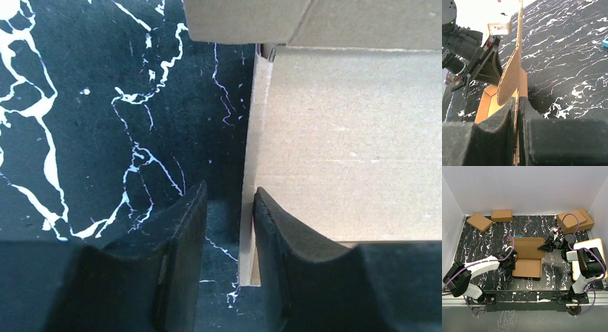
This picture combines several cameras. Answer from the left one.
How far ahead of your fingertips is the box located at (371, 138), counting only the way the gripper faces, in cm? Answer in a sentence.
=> The approach depth from the fingertips to the box located at (371, 138) is about 2.6 cm.
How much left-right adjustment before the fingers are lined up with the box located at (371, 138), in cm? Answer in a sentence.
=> The lateral shift required before the jaws line up with the box located at (371, 138) is 7.6 cm to the right.
